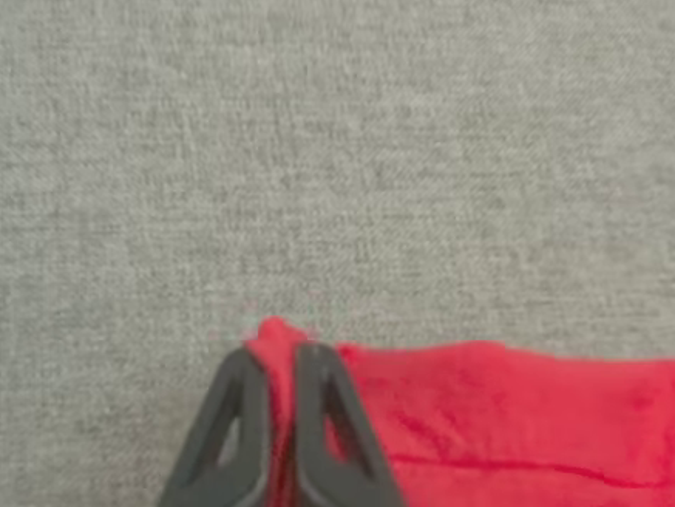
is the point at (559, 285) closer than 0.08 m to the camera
no
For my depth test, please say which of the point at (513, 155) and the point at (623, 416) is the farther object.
Of the point at (513, 155) and the point at (623, 416), the one with the larger depth is the point at (513, 155).
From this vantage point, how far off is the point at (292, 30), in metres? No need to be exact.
The point at (292, 30) sits 0.15 m from the camera.
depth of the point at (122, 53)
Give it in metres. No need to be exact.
In camera coordinates, the point at (122, 53) has a depth of 0.14 m.
